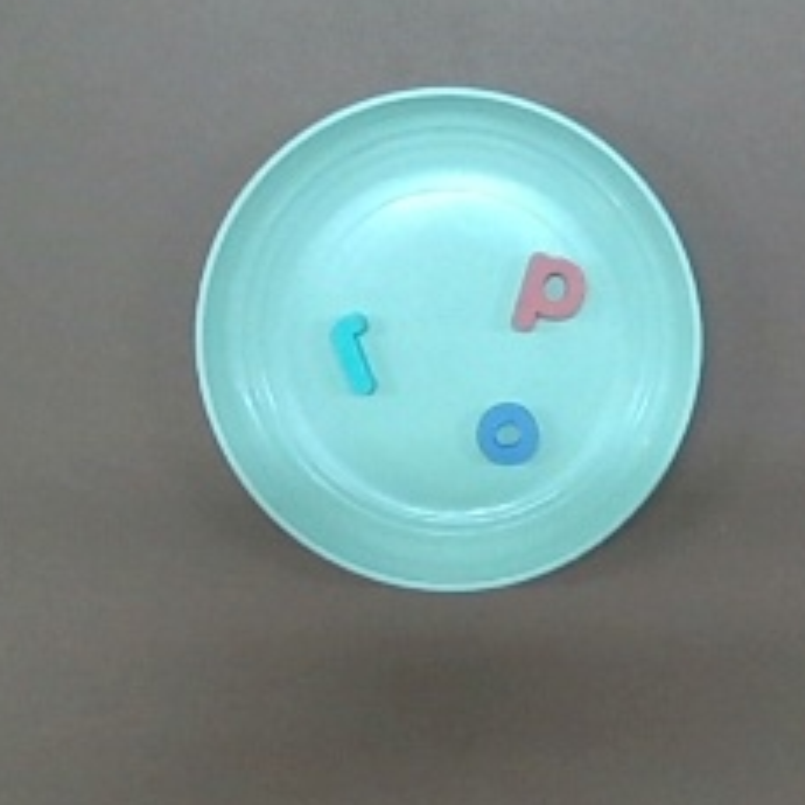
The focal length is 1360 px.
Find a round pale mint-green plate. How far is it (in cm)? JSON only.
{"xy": [400, 211], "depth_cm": 54.2}
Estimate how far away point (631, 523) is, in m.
0.565
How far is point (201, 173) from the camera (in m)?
0.544
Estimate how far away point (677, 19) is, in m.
0.534
